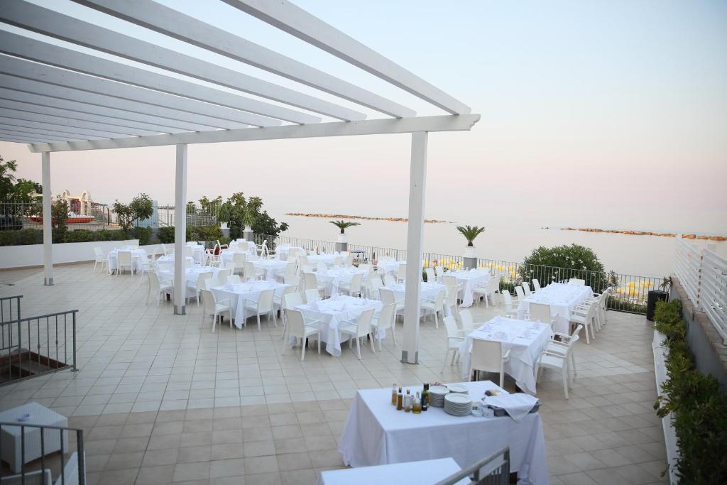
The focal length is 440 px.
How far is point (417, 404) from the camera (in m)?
3.840
